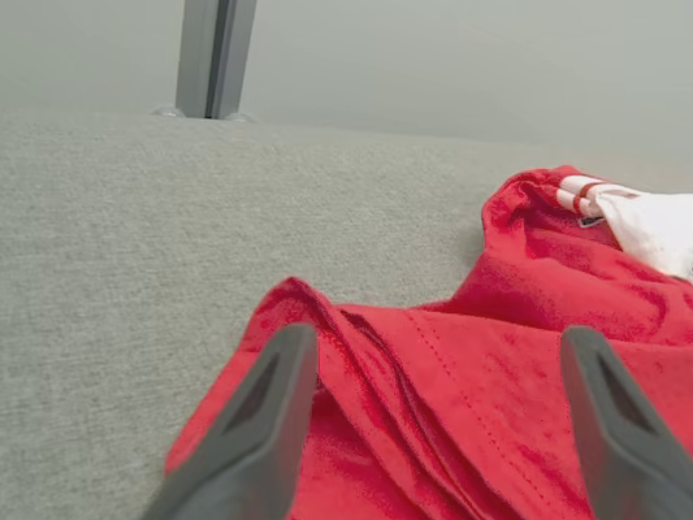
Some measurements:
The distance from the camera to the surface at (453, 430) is 0.171 metres.
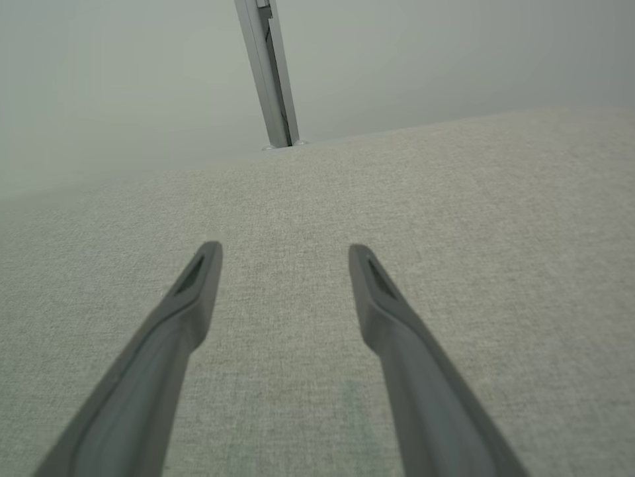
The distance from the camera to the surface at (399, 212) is 0.243 metres.
